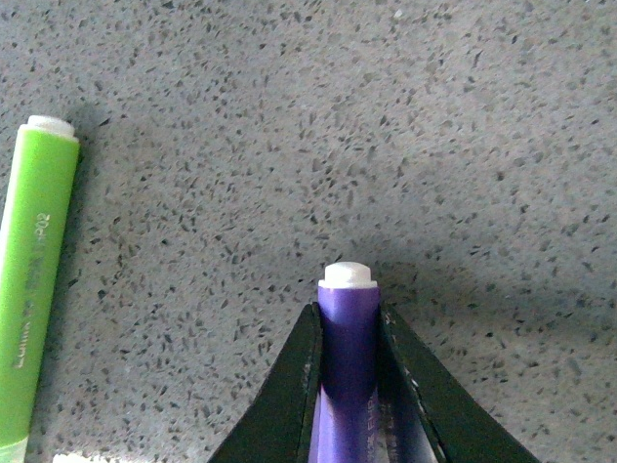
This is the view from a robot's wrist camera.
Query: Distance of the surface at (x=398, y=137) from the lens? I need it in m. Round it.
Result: It's roughly 0.11 m from the lens.
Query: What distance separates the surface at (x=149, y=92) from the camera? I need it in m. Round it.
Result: Looks like 0.12 m.
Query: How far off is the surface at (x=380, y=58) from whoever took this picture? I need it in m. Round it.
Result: It's about 0.11 m away.
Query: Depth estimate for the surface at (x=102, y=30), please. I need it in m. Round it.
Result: Depth: 0.13 m.
